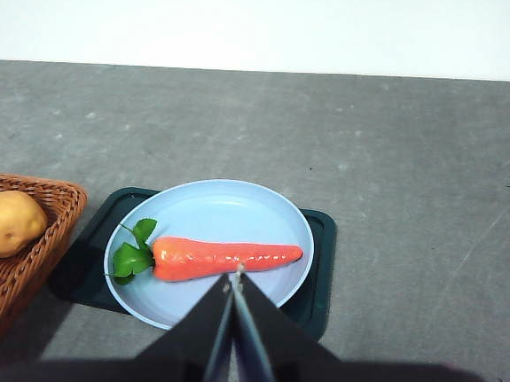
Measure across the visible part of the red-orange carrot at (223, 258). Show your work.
True size ≈ 13.2 cm
Endpoints: (153, 258), (297, 258)
Size in the image = 297 − 153 = 144 px
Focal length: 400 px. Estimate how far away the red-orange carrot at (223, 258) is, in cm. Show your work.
Distance from the camera = focal length × true size / size in the image = 400 × 13.2 / 144 = 36.7 cm
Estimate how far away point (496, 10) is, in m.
0.599
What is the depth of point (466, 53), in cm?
64.9
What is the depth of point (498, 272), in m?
0.375
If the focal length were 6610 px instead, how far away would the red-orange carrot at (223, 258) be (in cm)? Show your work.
Distance from the camera = focal length × true size / size in the image = 6610 × 13.2 / 144 = 605.9 cm
